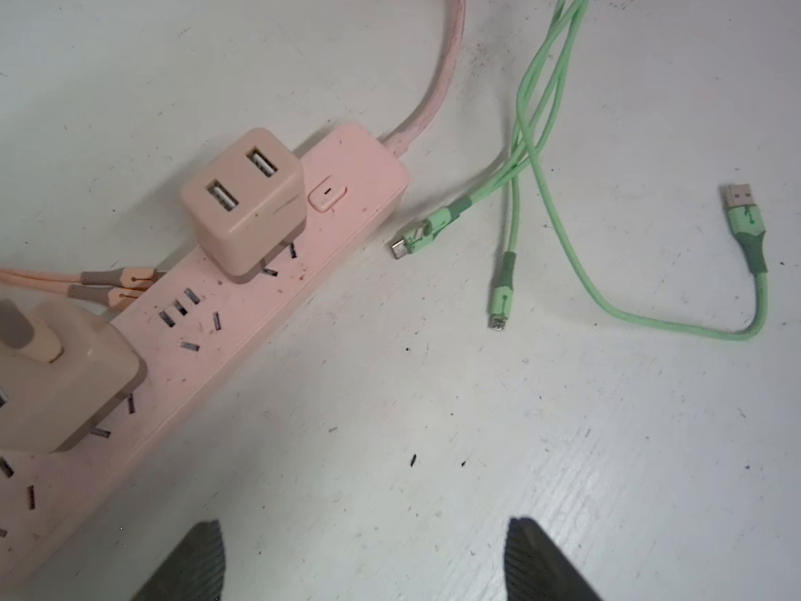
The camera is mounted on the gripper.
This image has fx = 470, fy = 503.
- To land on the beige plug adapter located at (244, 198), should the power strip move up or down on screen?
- up
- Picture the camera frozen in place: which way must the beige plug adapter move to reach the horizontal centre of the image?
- right
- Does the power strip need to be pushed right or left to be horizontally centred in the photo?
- right
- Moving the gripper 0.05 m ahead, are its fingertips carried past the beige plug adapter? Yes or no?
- no
